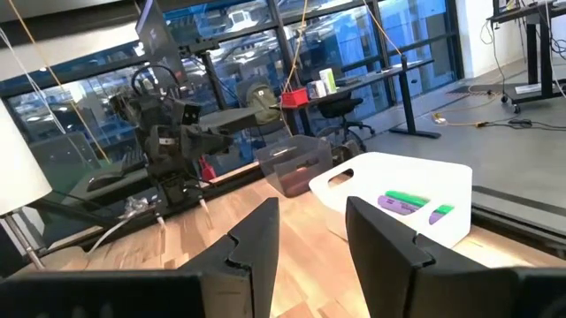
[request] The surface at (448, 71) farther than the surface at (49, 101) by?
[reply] 1.85 m
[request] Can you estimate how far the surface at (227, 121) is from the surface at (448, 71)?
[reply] 4.20 m
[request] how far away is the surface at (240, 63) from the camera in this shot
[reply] 2.95 m
